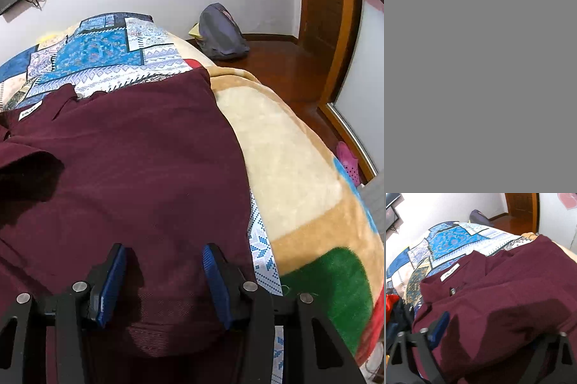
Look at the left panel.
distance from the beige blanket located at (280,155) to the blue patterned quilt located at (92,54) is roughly 516 millimeters
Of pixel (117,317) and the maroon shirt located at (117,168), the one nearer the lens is pixel (117,317).
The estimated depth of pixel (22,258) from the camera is 103 millimeters.
